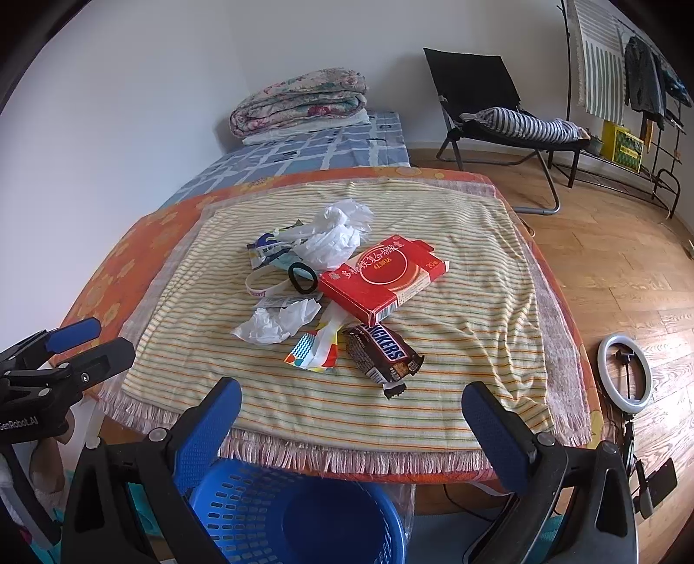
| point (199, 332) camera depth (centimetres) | 30.8 |
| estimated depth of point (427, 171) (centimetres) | 58.7 |
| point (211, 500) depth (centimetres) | 23.9 |
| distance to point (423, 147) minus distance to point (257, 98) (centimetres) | 61.2 |
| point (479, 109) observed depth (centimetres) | 104.7 |
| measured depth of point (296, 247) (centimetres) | 27.5 |
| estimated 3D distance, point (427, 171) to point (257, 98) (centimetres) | 107.2 |
